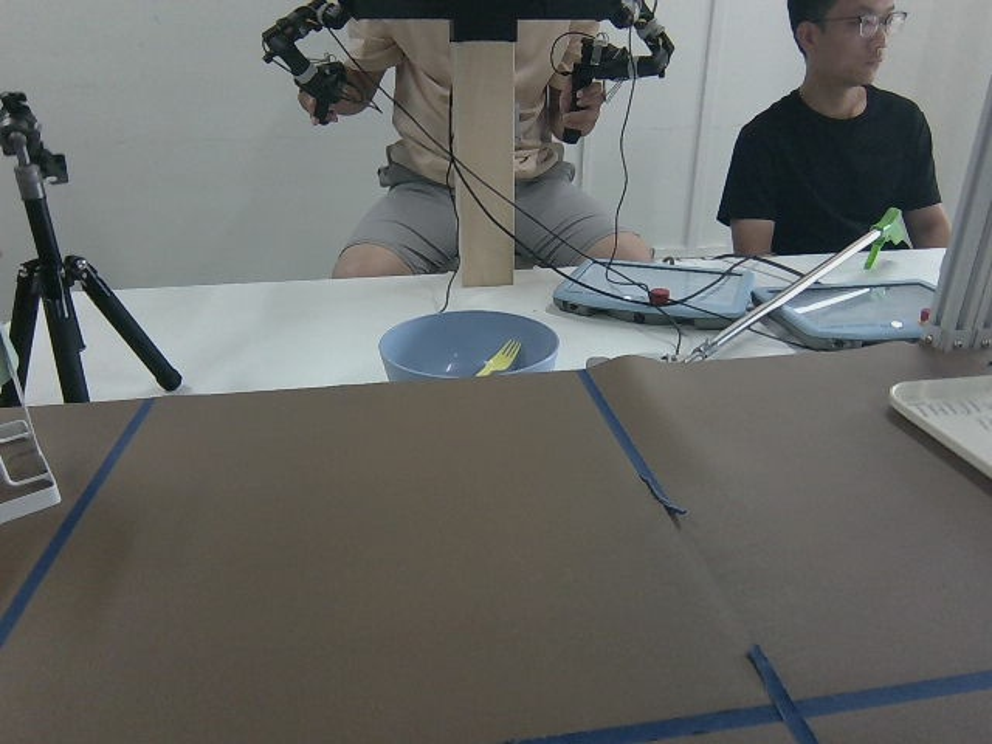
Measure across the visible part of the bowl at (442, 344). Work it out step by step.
True size: about 19.5 cm
Opposite edges: (380, 349), (556, 338)
Size in pixels = sqrt((556 - 380)^2 + (349 - 338)^2) = 176 px
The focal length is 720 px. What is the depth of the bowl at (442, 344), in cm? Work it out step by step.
Distance from the camera = focal length * true size / size in pixels = 720 * 19.5 / 176 = 79.8 cm
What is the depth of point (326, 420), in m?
0.609
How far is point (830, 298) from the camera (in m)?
1.120
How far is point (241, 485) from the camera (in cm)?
52.3
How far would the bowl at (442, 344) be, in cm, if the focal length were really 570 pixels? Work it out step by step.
Distance from the camera = focal length * true size / size in pixels = 570 * 19.5 / 176 = 63.2 cm
